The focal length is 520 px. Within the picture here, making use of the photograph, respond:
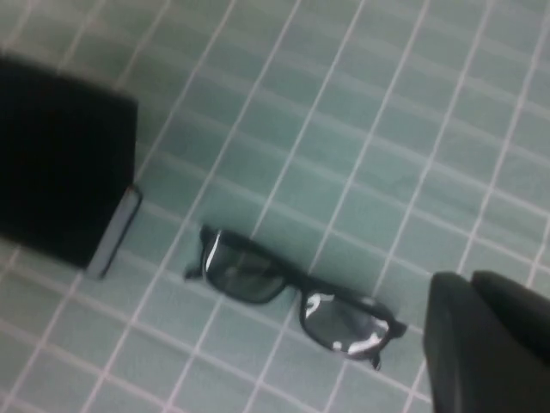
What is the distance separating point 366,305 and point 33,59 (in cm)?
31.6

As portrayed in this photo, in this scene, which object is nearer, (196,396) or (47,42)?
(196,396)

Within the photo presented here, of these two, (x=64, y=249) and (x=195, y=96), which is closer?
(x=64, y=249)

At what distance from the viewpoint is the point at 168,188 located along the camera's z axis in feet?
1.260

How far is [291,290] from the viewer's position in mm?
366

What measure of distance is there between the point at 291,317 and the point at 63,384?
0.158 m

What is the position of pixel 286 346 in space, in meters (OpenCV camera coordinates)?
(0.009, 0.088, 0.357)

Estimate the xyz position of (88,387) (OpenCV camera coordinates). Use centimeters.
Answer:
(-12.3, 11.3, 34.9)

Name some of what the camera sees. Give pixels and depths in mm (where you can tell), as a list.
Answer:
- case (60, 172): 348 mm
- glasses (245, 274)

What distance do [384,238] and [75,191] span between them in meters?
0.216

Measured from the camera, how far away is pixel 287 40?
42.0 cm

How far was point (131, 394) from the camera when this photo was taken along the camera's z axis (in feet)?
1.143

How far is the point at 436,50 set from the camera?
419mm

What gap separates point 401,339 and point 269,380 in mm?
95

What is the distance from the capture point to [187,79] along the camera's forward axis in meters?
0.409

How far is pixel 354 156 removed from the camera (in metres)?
0.393

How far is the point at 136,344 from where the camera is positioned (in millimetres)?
355

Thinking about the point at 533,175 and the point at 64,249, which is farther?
the point at 533,175
